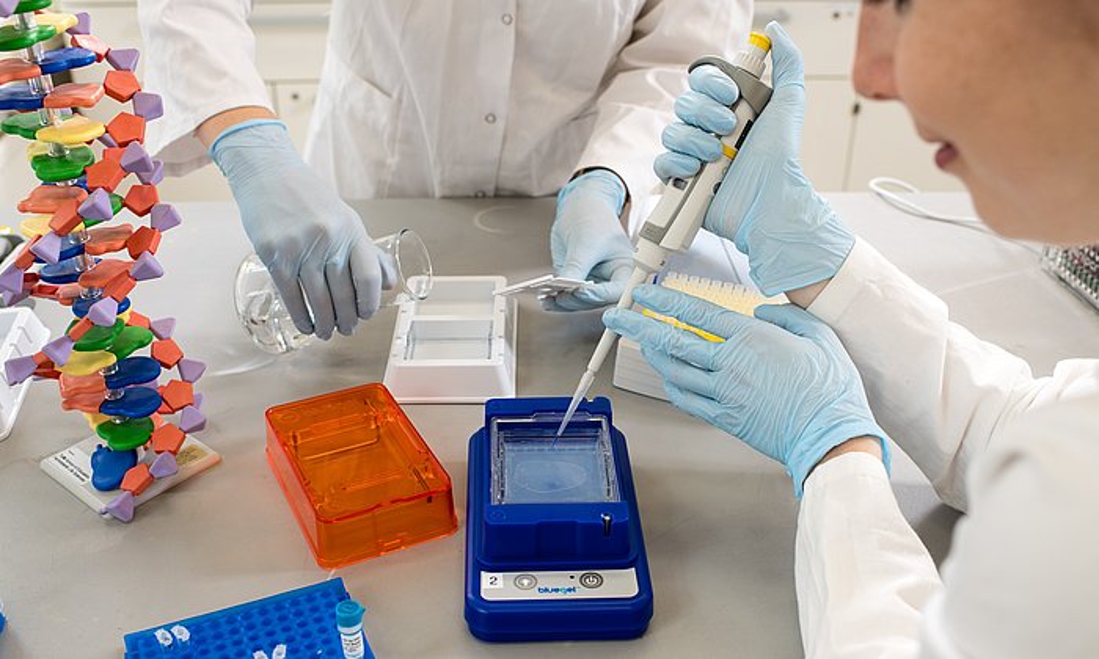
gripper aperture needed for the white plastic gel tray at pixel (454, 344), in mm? approximately 92 millimeters
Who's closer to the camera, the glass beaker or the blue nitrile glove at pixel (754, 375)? the blue nitrile glove
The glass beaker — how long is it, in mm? approximately 140 millimeters
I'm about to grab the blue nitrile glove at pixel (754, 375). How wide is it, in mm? approximately 82 millimeters
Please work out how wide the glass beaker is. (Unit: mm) approximately 69 millimeters
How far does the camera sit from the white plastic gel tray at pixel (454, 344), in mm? approximately 1040 millimeters
